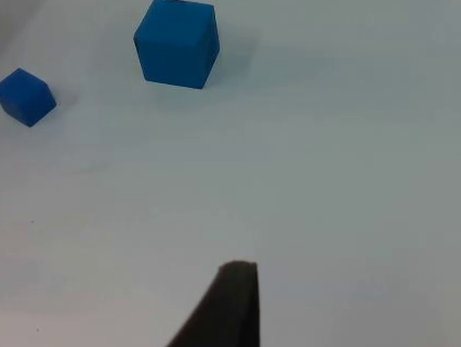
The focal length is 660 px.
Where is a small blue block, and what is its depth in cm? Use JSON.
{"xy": [24, 97], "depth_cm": 49.6}
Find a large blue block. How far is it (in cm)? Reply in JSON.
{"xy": [176, 43], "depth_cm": 49.6}
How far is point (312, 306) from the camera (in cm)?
41.1
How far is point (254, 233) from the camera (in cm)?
44.5
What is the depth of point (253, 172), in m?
0.478
